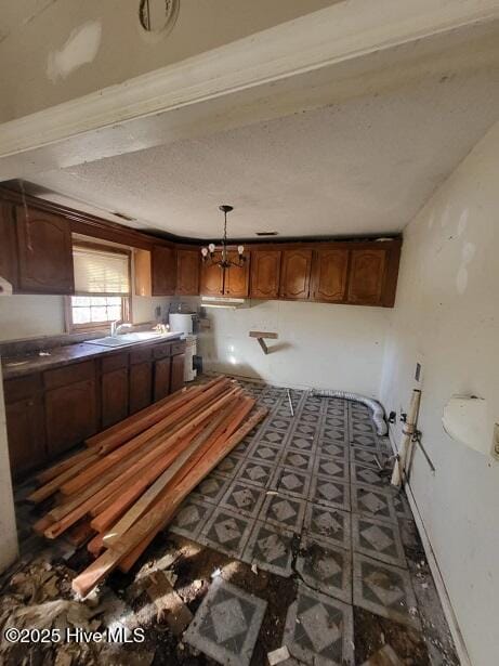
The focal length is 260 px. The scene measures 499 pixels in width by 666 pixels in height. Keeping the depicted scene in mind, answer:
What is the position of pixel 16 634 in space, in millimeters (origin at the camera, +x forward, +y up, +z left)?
(1181, -1361, 1053)

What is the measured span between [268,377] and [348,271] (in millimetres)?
2098

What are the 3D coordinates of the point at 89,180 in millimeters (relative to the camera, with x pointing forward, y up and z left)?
(1893, 1106, 1161)

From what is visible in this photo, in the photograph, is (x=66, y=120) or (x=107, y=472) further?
(x=107, y=472)

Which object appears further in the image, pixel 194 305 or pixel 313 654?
pixel 194 305

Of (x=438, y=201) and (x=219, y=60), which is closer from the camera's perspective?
(x=219, y=60)

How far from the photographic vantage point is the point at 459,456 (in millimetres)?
1295

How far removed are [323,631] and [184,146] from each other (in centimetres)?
253

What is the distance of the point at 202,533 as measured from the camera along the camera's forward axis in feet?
5.61

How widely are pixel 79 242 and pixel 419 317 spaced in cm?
346

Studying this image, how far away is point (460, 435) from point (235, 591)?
1.37 m

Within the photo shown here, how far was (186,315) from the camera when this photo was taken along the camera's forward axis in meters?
4.33

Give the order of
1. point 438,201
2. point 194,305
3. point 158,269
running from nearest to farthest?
point 438,201 → point 158,269 → point 194,305

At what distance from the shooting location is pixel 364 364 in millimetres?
3852

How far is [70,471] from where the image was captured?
6.68ft

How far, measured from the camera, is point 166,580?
56.0 inches

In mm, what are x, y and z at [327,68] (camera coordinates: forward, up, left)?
(497, 503, -148)

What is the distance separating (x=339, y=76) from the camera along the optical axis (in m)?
0.52

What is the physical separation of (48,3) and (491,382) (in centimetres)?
201

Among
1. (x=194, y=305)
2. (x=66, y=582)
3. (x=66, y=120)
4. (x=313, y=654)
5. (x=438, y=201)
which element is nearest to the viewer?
(x=66, y=120)

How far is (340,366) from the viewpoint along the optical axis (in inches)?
157

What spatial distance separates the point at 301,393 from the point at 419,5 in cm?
400

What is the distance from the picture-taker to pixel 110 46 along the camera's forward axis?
2.26ft
